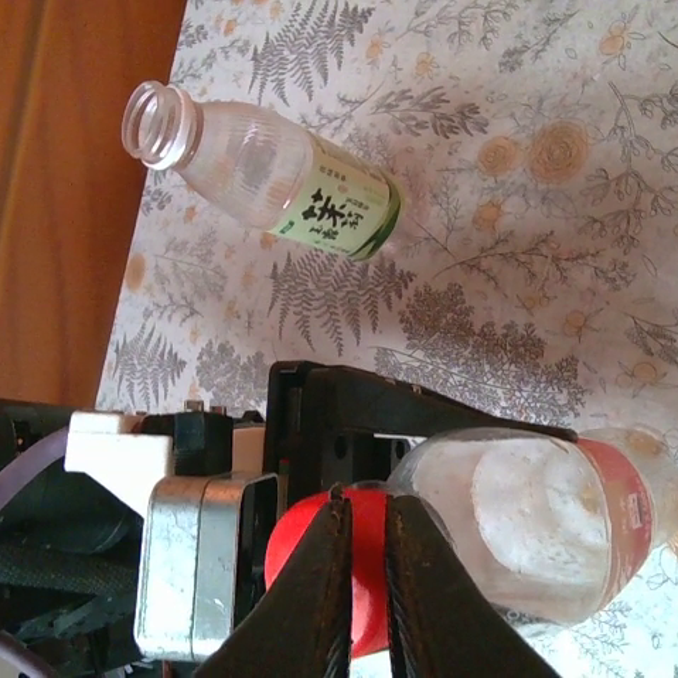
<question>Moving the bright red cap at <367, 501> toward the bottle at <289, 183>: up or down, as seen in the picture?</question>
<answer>up</answer>
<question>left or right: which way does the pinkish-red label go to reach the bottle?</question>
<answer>left</answer>
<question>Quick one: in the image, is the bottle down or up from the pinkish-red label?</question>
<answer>up</answer>
